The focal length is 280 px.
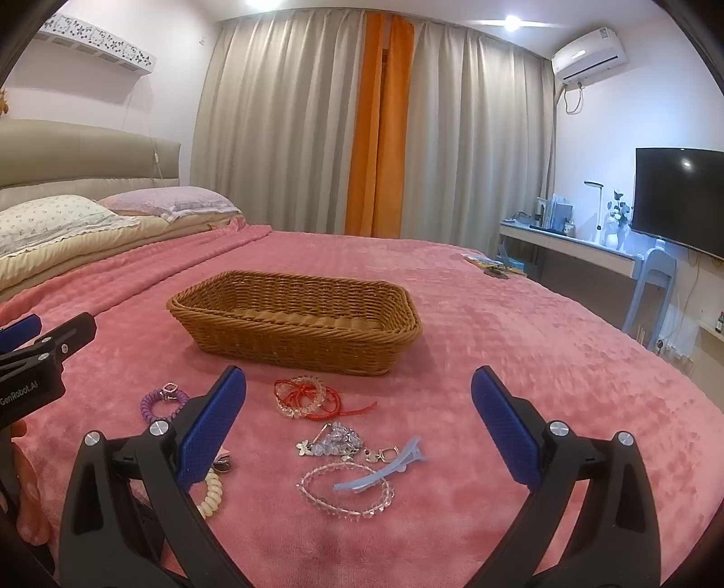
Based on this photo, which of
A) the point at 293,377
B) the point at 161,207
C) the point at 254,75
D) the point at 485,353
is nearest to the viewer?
the point at 293,377

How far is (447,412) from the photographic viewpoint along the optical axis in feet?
0.781

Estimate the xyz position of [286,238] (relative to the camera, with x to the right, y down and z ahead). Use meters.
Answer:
(-0.348, -0.260, 1.259)

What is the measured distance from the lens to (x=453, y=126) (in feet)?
6.051

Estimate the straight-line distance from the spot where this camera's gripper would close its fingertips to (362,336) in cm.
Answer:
12.1

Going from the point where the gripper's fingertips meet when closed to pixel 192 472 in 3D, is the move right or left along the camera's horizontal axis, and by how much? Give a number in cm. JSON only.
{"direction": "left", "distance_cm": 4.7}

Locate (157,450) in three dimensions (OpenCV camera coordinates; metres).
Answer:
(-0.053, 0.040, 0.049)

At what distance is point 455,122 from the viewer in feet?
6.006

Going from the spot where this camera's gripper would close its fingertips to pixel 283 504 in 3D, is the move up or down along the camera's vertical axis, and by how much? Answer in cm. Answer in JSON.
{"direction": "down", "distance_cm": 9.9}

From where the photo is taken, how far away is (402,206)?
2.059 m

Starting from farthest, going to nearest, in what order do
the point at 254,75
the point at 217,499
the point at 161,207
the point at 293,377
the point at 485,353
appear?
1. the point at 254,75
2. the point at 161,207
3. the point at 485,353
4. the point at 293,377
5. the point at 217,499

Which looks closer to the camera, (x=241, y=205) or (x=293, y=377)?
(x=293, y=377)

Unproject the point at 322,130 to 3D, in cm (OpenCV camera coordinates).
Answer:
(-28.9, -124.3, 184.8)

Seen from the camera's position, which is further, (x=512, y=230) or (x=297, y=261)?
(x=512, y=230)

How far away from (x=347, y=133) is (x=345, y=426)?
2092 mm

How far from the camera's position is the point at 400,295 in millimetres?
388

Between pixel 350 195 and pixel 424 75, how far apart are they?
1.231 m

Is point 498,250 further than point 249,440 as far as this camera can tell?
Yes

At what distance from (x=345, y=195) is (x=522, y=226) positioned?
135.3 cm

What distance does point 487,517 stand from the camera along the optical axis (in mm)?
126

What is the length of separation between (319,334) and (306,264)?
1.798 feet

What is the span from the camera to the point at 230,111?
176.6 cm

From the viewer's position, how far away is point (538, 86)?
65.63 inches

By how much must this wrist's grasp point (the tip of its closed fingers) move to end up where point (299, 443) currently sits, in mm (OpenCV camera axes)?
(-49, 80, 64)

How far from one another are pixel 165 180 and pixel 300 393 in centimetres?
181.6

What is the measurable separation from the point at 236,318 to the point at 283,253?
2.267 feet

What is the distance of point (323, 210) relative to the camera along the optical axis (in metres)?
2.021
